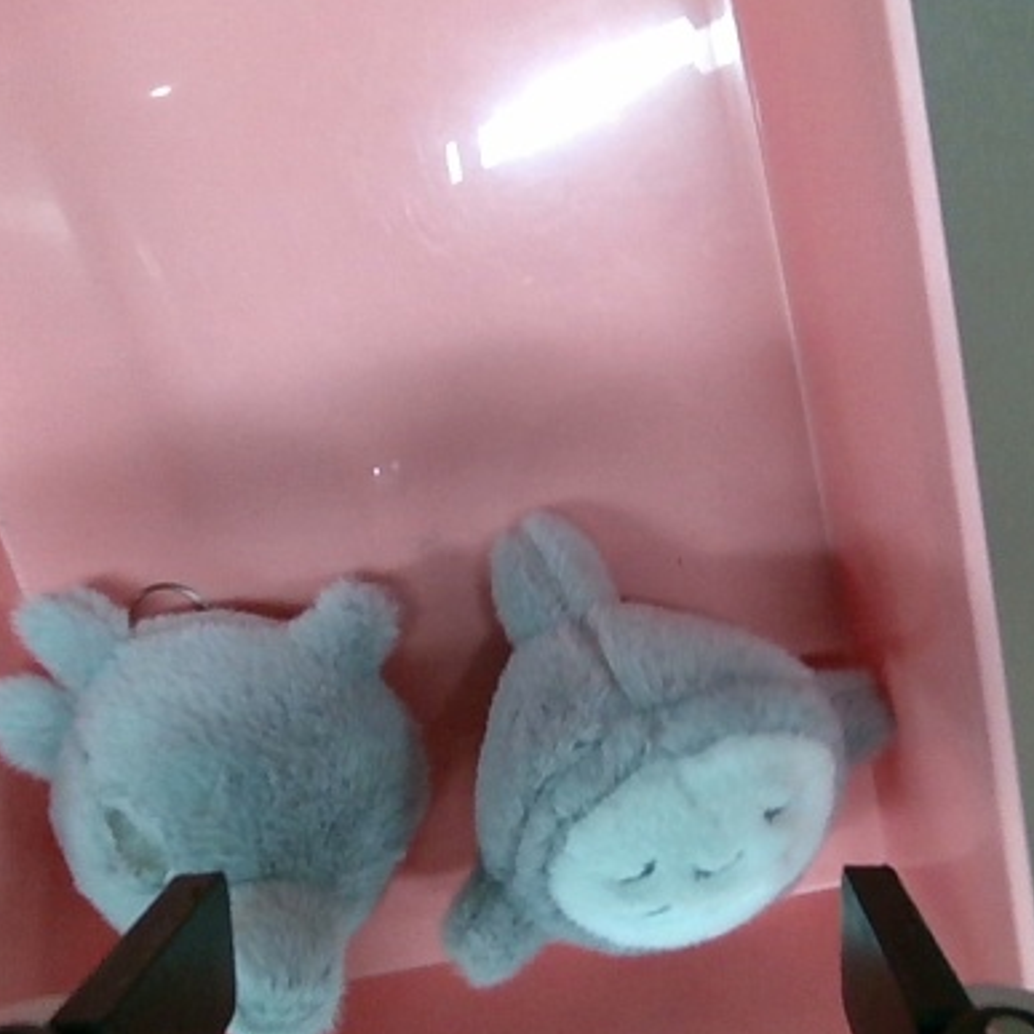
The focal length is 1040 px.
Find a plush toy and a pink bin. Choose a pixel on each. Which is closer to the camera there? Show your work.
Plush toy: at (666, 760), depth ≈ 22.1 cm
Pink bin: at (244, 233), depth ≈ 25.5 cm
Depths: 22.1 < 25.5
Answer: plush toy
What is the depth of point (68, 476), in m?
0.273
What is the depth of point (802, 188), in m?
0.223
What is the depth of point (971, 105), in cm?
24.7
